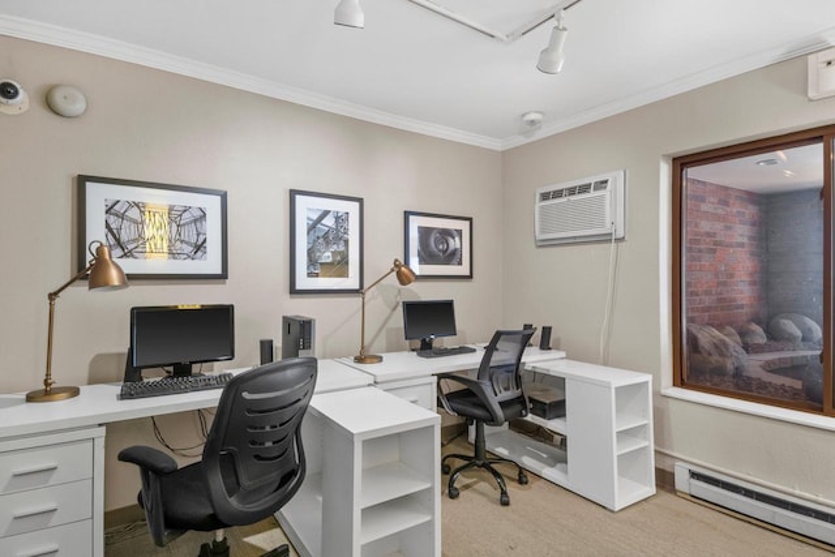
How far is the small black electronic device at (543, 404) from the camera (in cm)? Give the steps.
Endpoints: (528, 401), (565, 401)
Actual span ≈ 26.5 cm
Span in the image = 565 − 528 = 37 px
Focal length ≈ 430 px
Distance = focal length × actual span ÷ span in the image = 430 × 26.5 ÷ 37 = 308.0 cm
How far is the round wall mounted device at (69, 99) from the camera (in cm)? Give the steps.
Endpoints: (46, 101), (87, 101)
Actual span ≈ 21.5 cm
Span in the image = 87 − 46 = 41 px
Distance = focal length × actual span ÷ span in the image = 430 × 21.5 ÷ 41 = 225.5 cm
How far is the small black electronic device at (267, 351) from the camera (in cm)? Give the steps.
Endpoints: (266, 338), (266, 364)
Actual span ≈ 14.7 cm
Span in the image = 364 − 338 = 26 px
Distance = focal length × actual span ÷ span in the image = 430 × 14.7 ÷ 26 = 243.1 cm
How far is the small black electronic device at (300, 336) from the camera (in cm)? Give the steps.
Endpoints: (297, 315), (297, 357)
Actual span ≈ 24.8 cm
Span in the image = 357 − 315 = 42 px
Distance = focal length × actual span ÷ span in the image = 430 × 24.8 ÷ 42 = 253.9 cm
